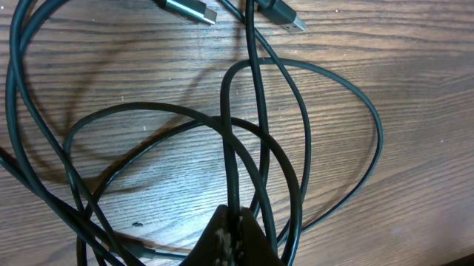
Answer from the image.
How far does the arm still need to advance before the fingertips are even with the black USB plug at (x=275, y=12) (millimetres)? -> 81 mm
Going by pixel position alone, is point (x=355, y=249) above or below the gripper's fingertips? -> below
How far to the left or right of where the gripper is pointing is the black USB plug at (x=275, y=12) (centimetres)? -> 2.2 cm to the right
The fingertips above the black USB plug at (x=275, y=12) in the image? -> no
